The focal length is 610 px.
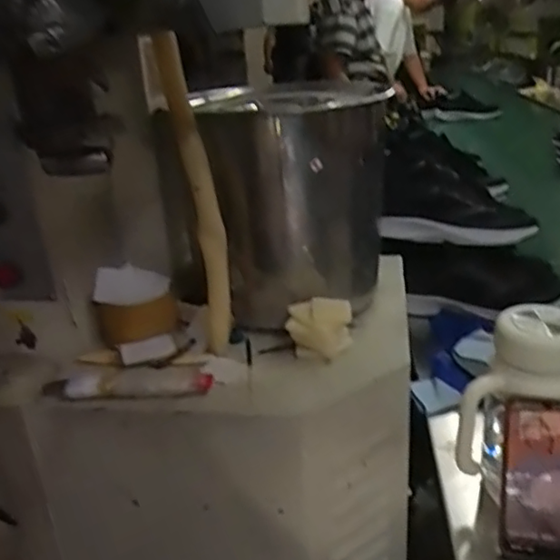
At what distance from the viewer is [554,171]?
2.023m

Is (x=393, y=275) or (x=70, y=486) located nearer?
(x=70, y=486)

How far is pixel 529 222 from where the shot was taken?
1.020 meters

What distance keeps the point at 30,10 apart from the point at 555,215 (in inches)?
78.69

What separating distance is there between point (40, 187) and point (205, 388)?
0.275m

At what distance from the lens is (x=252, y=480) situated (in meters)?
0.580

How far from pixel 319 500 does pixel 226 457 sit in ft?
0.343

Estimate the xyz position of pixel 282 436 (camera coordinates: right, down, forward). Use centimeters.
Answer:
(0.2, 14.2, 55.8)

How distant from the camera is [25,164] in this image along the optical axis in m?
0.618

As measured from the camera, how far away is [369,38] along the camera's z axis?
7.593 ft

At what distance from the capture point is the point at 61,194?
0.647 meters

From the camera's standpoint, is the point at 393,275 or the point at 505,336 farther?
the point at 393,275

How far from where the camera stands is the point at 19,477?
114.2cm

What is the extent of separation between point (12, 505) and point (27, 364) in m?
0.642

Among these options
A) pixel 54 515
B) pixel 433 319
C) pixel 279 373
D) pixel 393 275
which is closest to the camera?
pixel 279 373

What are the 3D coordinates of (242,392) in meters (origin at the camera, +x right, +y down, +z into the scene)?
(-0.037, 0.110, 0.599)

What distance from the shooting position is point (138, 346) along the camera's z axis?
2.138 feet

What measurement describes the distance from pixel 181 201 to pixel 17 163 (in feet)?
0.578

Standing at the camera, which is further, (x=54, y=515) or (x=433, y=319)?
(x=433, y=319)

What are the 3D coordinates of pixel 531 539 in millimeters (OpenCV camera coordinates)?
(243, 251, 593)

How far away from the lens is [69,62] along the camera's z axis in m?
0.290

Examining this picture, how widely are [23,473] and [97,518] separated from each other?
536 mm

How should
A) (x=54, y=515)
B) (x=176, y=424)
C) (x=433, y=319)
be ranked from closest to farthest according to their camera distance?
(x=176, y=424), (x=54, y=515), (x=433, y=319)
